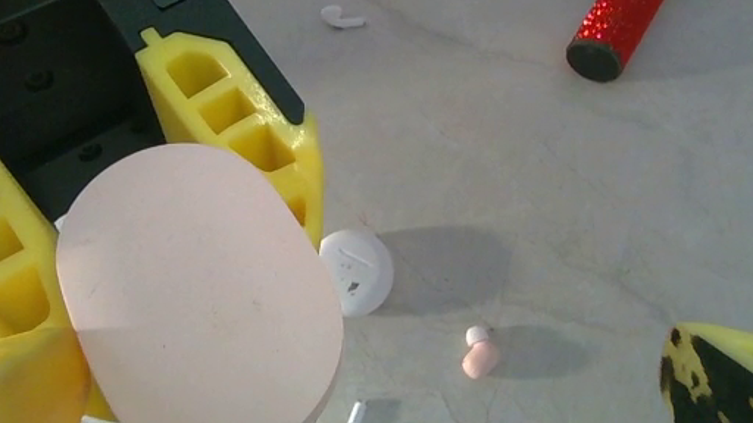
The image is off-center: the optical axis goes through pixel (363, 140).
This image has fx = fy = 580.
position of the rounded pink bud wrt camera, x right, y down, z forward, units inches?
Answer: (2.5, 4.5, 12.3)
